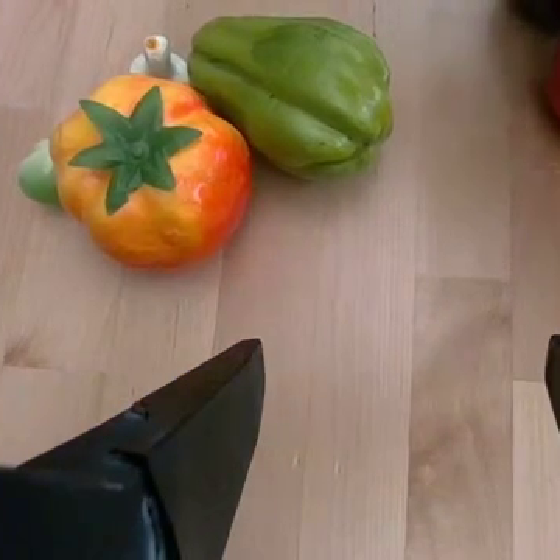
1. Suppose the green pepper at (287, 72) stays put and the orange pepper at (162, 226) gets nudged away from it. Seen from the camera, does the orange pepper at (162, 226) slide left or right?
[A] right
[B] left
B
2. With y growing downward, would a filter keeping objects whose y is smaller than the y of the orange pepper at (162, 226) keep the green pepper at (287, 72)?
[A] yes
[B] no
A
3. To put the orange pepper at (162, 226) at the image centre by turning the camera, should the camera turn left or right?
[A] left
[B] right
A
